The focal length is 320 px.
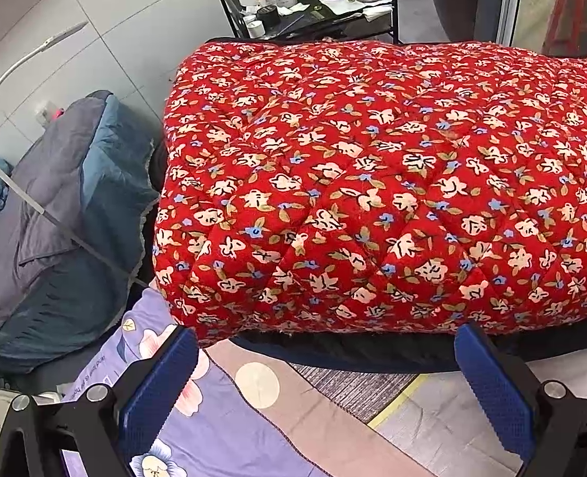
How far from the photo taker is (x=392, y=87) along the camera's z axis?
177 mm

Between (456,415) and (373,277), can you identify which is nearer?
(373,277)

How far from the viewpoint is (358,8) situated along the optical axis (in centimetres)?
54.7

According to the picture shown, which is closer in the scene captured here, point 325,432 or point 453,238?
point 453,238

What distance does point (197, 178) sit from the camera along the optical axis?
17.6 centimetres

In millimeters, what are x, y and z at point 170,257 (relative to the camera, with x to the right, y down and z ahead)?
(-67, 11, 165)

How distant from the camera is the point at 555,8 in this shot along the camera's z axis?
934 mm

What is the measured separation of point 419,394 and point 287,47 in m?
0.427

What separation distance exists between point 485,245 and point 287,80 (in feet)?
0.541

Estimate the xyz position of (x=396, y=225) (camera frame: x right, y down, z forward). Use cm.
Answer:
(4.8, -0.6, 14.4)

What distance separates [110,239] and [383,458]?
2.786ft

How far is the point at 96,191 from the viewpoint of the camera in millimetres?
718

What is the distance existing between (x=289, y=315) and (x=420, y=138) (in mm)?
121

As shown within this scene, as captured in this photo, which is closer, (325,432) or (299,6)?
(325,432)

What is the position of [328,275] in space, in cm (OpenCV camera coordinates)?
(1.7, 1.8, 15.5)

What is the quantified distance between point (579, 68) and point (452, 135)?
16.9 cm

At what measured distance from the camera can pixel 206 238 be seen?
16.3 centimetres

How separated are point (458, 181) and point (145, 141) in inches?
44.14

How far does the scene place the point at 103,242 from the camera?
2.594 ft

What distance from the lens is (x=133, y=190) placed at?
2.835 feet

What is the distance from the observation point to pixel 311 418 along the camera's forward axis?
39.1 cm

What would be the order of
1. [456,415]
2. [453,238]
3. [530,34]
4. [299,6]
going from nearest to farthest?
[453,238]
[456,415]
[299,6]
[530,34]

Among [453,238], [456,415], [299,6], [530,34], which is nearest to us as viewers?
[453,238]
